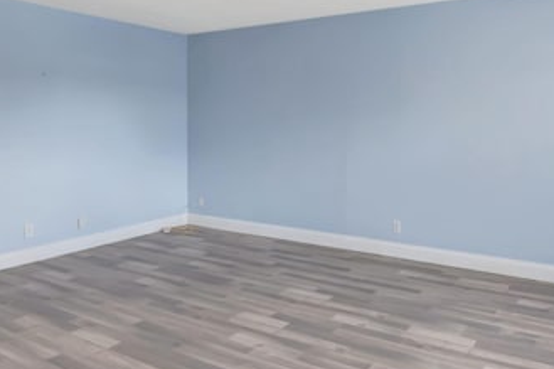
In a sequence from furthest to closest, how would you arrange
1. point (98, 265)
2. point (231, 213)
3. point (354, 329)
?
1. point (231, 213)
2. point (98, 265)
3. point (354, 329)

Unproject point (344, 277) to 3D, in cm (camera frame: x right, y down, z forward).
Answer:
(62, 81, 437)

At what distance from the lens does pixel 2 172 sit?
184 inches

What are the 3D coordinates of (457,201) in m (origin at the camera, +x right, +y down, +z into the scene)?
(1.72, 0.15, 4.48)

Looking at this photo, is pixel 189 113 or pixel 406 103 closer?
pixel 406 103

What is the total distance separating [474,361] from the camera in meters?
2.83

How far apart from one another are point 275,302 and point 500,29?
3.07 metres

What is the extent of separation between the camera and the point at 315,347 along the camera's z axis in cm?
305

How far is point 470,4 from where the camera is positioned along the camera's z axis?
13.8ft

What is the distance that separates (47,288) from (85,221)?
4.20 feet

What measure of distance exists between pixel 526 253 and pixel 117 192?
4.34m

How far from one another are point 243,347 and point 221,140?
138 inches

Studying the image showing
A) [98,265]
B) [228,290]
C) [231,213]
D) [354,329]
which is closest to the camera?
[354,329]

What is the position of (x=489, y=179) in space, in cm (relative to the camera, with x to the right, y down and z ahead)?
(195, -5, 429)

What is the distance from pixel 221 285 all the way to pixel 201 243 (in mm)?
1455

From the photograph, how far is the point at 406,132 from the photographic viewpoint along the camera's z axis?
15.5 ft

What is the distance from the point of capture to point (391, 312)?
3.57 m

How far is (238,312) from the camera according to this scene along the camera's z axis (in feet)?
12.0

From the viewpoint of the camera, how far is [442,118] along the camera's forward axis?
14.7 feet

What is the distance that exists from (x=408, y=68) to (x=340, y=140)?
106cm

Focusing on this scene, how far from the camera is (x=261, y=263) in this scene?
483cm

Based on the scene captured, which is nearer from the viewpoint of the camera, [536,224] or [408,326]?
[408,326]

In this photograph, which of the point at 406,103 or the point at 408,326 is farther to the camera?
the point at 406,103
